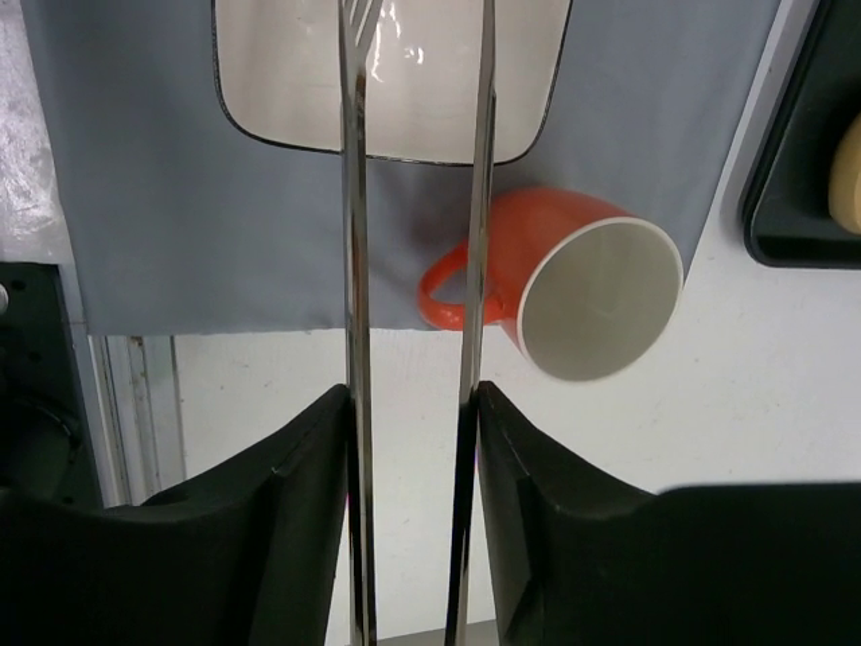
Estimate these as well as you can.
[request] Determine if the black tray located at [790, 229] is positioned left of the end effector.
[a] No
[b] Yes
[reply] a
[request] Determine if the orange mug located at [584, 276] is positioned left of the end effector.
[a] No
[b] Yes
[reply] a
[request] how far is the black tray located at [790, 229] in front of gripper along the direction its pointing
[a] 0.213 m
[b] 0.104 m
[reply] a
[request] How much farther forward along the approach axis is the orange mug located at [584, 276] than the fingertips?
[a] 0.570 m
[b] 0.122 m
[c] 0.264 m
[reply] b
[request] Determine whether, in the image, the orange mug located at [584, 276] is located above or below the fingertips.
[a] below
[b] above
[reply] b
